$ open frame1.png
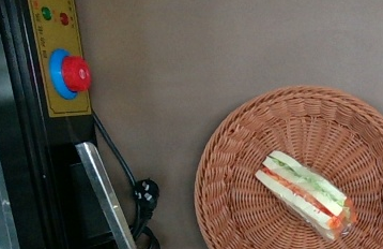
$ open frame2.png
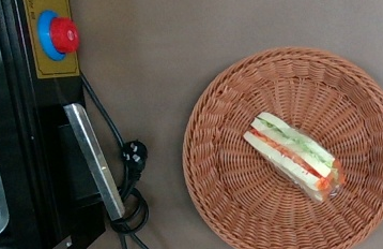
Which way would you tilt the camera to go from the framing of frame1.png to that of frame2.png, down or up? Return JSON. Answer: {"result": "down"}
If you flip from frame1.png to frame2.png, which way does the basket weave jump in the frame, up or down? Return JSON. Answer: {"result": "up"}
